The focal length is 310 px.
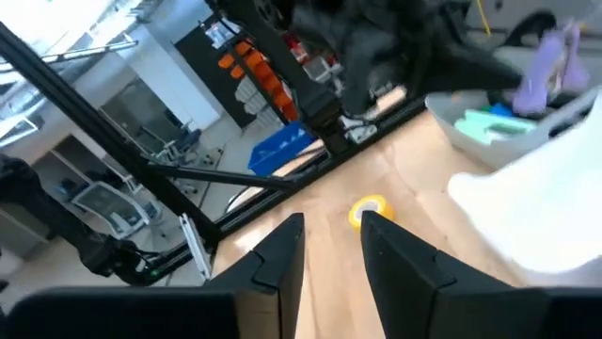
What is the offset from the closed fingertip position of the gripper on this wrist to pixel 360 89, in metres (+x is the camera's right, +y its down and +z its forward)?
(0.031, -0.076, 0.106)

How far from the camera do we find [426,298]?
2.36 inches

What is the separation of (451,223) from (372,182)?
0.579 ft

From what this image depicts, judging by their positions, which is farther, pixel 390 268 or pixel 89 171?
pixel 89 171

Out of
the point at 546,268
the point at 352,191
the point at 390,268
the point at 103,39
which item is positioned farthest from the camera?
the point at 103,39

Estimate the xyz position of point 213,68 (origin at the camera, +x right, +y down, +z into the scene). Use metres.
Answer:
(-1.146, -1.326, 3.903)

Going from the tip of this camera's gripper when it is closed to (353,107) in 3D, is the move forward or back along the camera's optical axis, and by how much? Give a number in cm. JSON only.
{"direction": "forward", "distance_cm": 11.6}

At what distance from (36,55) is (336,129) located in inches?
21.56

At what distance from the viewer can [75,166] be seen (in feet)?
13.32

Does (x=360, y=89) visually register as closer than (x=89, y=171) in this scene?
Yes

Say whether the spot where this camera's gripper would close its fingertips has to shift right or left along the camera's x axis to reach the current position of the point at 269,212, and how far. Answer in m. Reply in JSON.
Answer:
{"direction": "left", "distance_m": 0.082}

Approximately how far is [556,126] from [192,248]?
2.079 feet

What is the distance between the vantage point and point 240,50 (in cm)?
241.5

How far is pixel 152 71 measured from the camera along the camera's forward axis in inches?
171.56

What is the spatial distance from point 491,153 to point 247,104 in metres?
2.46

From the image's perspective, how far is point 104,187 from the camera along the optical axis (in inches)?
118.13

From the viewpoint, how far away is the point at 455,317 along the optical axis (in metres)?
0.05

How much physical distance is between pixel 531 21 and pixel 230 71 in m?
2.35

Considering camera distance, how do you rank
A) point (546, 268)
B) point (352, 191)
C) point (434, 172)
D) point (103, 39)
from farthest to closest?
point (103, 39)
point (352, 191)
point (434, 172)
point (546, 268)

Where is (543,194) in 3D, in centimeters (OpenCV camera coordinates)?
(23.6, 2.3, 29.4)

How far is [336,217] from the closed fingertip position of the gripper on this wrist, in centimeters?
41.9

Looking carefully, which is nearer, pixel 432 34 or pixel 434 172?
pixel 432 34

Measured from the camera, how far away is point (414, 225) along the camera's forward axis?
1.330 ft

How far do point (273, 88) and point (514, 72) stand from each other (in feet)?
8.07

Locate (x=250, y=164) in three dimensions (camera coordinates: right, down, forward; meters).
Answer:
(-0.404, -0.054, 2.398)

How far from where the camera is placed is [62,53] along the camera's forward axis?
3.57m

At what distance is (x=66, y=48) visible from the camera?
358.5 cm
